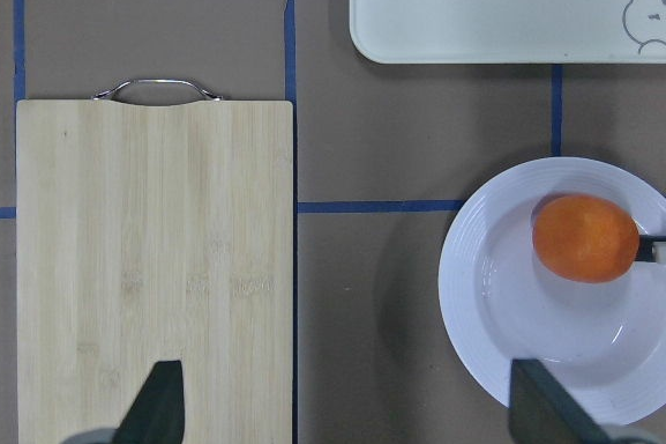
> Right or left: which way to slide the gripper toward the plate at x=598, y=335?
right
> From the tips of the fingers, how far forward along the approach axis is the plate at x=598, y=335? Report lengths in millimetres. Roughly is fine. Number only.
315
> Tell me whether the orange is left or right of the end effector.
right
